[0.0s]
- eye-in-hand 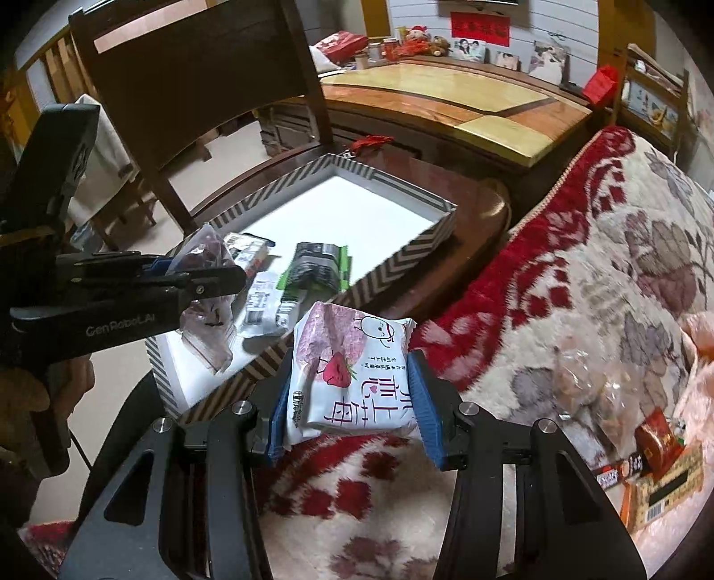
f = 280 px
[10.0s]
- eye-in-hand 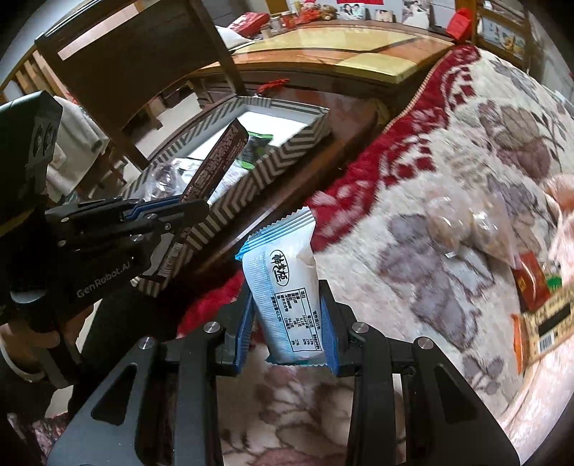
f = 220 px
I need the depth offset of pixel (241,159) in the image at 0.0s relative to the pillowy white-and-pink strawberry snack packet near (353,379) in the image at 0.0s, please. Around 57.5 inches, I think.
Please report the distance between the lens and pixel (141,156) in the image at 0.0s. Looks like 11.3 inches.
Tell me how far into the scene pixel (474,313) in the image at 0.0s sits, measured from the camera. 9.6 inches or so.
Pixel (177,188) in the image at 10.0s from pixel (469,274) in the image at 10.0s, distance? That's roughly 13.2 inches.
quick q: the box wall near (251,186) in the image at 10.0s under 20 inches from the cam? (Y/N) Y
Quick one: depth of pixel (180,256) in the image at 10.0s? It's 8.6 inches away.
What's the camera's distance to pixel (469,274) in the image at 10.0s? Pixel (469,274) in the image at 10.0s sits about 6.1 inches away.
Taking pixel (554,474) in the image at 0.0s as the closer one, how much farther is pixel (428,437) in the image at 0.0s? Close to 1.2 inches.
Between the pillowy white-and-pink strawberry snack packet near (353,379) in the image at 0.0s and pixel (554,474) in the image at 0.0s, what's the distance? I'd say 2.9 inches.
